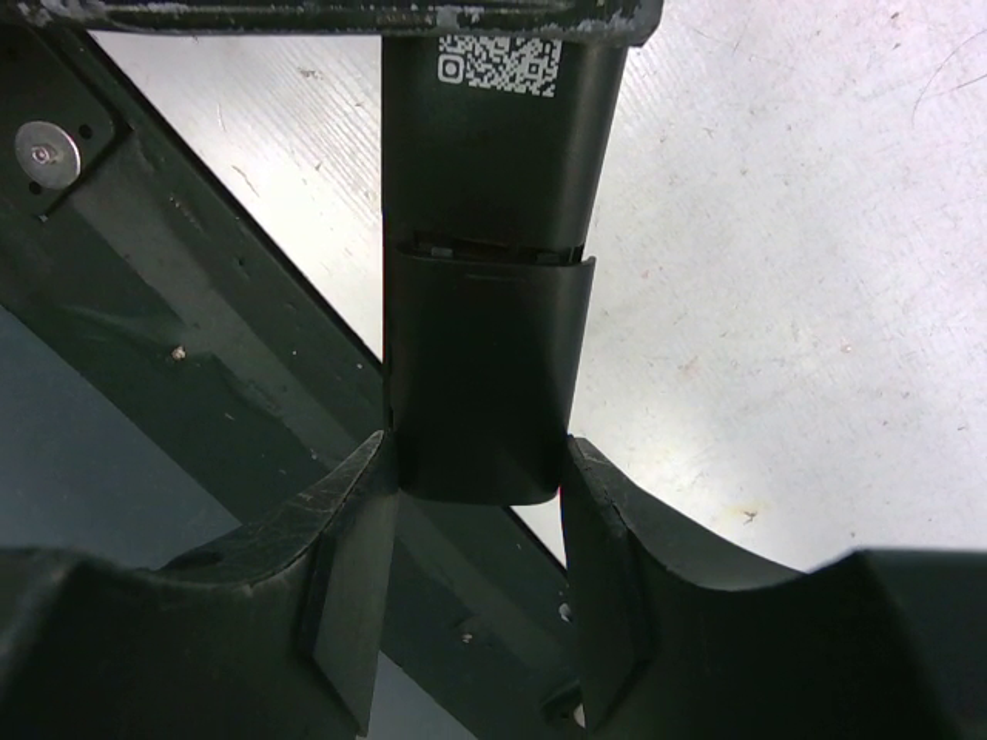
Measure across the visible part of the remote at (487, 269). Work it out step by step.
Actual span ≈ 4.2 cm
Edge pixels: (382, 262), (591, 277)
Apparent span = sqrt((591 - 382)^2 + (277 - 262)^2) = 210 px
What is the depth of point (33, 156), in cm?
27.8
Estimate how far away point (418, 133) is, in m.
0.102
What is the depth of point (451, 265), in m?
0.115
